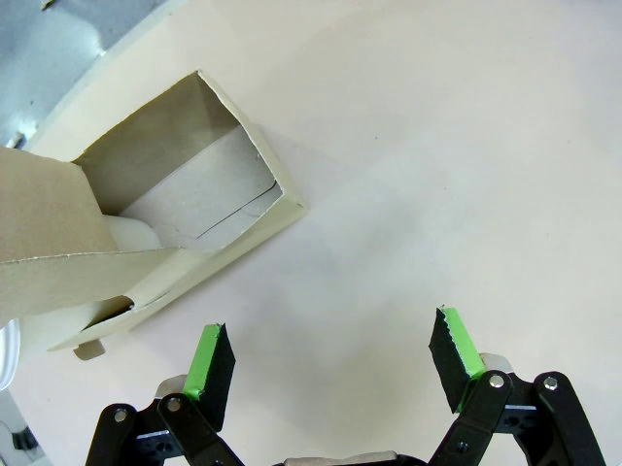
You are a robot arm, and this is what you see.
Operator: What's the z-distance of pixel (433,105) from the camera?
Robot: 23.7 centimeters
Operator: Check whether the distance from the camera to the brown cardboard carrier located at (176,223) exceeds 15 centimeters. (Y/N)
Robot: Y
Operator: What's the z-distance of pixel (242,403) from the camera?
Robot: 24.6 centimeters
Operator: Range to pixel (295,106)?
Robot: 25.1 centimeters
